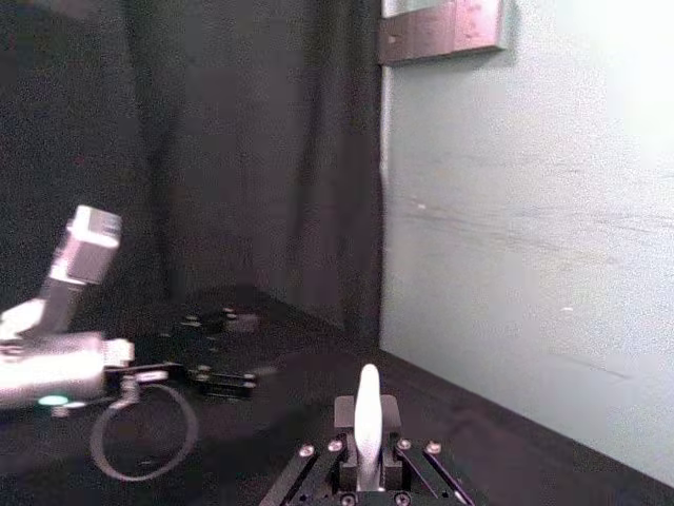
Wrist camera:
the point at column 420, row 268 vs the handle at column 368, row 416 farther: the point at column 420, row 268
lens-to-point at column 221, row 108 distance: 796 millimeters
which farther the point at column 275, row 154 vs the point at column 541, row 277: the point at column 275, row 154
